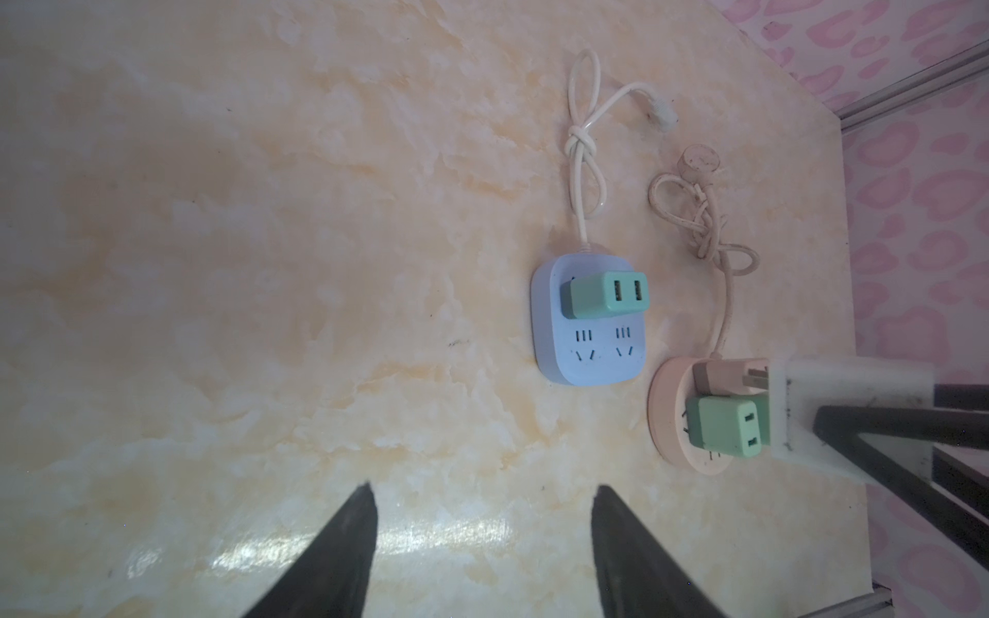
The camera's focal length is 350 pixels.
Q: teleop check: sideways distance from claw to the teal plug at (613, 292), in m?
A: right 0.084 meters
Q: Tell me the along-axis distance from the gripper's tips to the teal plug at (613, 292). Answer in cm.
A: roughly 14.1 centimeters
